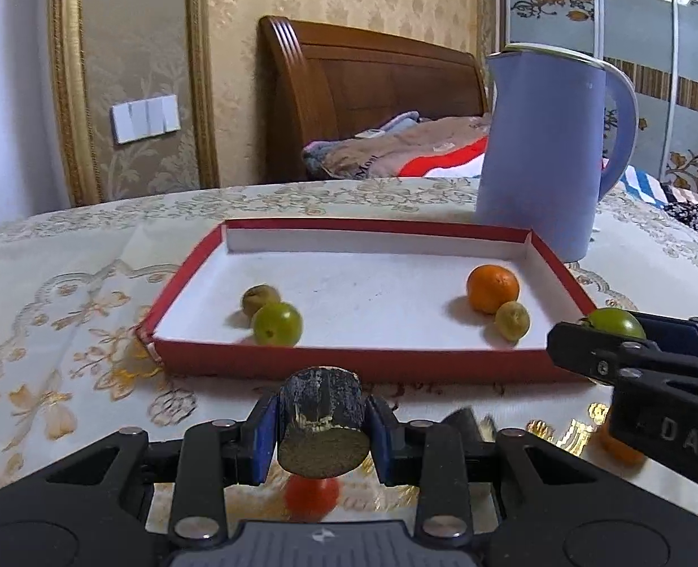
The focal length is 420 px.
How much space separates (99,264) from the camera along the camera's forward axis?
1.332ft

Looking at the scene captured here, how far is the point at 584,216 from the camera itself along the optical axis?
429 millimetres

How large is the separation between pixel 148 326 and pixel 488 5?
3180mm

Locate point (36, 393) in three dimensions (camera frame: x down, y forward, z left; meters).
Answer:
(0.077, 0.233, 0.220)

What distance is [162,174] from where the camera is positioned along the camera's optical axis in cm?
95.0

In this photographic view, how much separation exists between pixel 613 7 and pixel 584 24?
32.7 centimetres

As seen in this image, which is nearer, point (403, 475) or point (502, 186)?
point (403, 475)

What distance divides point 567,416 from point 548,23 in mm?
3800

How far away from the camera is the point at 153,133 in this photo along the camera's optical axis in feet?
2.904

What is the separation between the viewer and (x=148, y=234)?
46.0cm

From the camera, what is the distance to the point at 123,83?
778mm

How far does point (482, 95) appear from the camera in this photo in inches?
96.73

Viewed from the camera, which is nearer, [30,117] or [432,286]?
[432,286]

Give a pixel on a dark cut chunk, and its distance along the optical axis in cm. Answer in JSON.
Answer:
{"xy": [321, 429], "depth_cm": 13.0}

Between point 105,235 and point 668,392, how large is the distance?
1.836 ft

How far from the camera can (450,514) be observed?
6.3 cm

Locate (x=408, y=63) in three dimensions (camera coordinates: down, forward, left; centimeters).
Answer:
(-97.6, 168.9, -27.2)

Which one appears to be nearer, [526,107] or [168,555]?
[168,555]
